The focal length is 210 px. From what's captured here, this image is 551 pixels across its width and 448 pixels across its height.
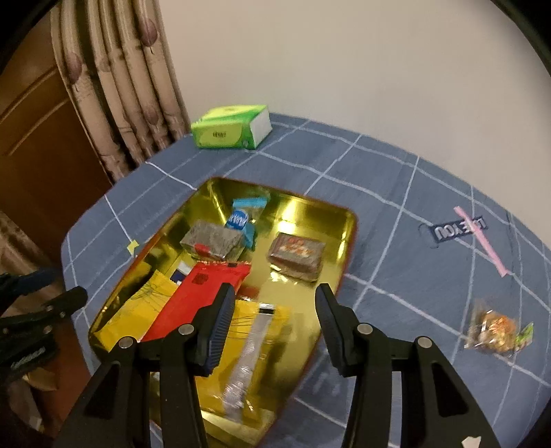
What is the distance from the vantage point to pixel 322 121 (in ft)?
1.378

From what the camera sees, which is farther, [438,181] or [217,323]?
[438,181]

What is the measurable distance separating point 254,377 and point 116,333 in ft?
0.432

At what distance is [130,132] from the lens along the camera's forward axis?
0.606 meters

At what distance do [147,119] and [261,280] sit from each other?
827mm

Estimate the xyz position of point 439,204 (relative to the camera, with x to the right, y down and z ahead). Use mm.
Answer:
(245, -44, 243)

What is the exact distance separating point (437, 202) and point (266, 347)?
299 mm

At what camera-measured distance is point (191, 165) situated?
36.1 cm

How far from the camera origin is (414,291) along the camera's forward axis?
6.95 inches

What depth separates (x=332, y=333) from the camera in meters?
0.080

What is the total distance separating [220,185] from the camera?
0.246m

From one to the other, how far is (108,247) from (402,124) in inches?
21.66

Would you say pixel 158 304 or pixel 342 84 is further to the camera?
pixel 342 84

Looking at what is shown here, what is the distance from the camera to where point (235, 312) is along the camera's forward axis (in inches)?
6.23

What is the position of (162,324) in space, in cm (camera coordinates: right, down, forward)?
(-8.7, 7.0, 13.9)

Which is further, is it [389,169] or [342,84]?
[342,84]

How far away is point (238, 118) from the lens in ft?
1.078

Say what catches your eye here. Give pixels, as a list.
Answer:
- tray [348,242]
